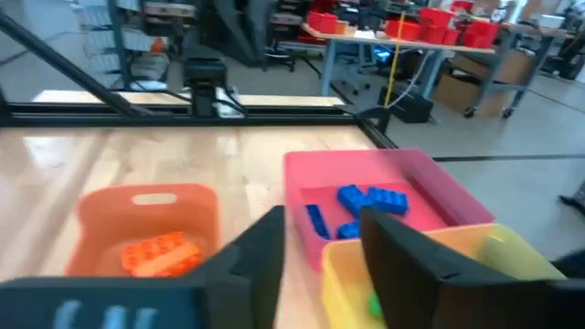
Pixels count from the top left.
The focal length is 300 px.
**Question:** Please compare point (516, 254) and point (461, 170) and say which is nearer to the camera.
**Answer:** Point (516, 254).

**Question:** What's the distance from my viewpoint to point (133, 218)? Measure in cm. Roughly is fine.
**Answer:** 34cm.

**Question:** What's the depth of point (503, 15) in this frame? Measure in cm. Roughly is fine.
**Answer:** 272cm.

**Question:** What's the distance to point (263, 260) from the camera position? Measure in cm. Roughly is fine.
**Answer:** 7cm.

**Question:** How far into the scene is point (422, 20), counting from the camera? Measure in cm. Roughly is fine.
**Answer:** 252cm.

**Question:** Where along the depth axis is point (69, 18), counting from the camera? Measure in cm. Roughly is fine.
**Answer:** 313cm.

**Question:** Determine the distance from point (69, 18) to point (263, 260). Measure in cm. Roughly is fine.
**Answer:** 421cm.

